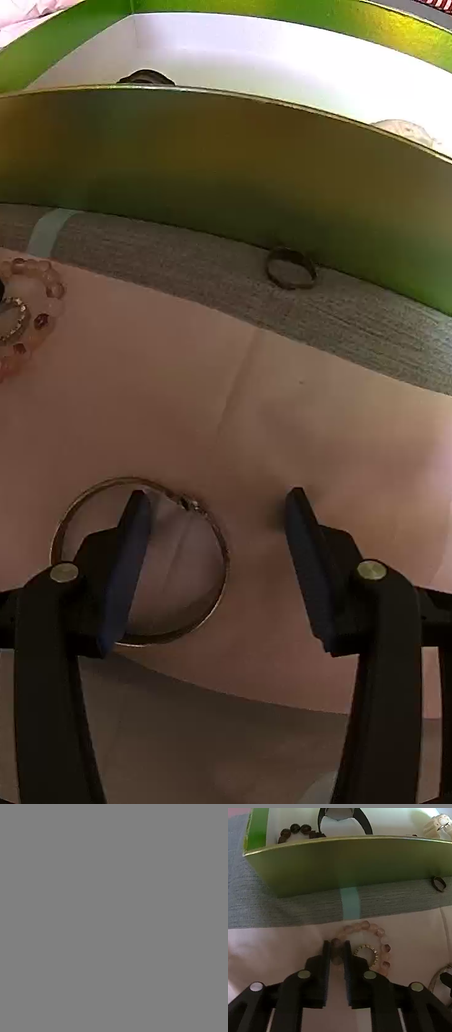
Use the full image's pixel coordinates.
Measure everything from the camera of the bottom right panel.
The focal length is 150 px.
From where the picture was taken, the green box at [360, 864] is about 0.096 m away.
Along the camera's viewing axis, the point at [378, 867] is 0.105 m out.
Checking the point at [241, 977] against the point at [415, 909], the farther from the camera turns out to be the point at [415, 909].
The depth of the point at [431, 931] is 0.142 m.
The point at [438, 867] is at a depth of 0.120 m.
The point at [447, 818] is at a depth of 0.128 m.
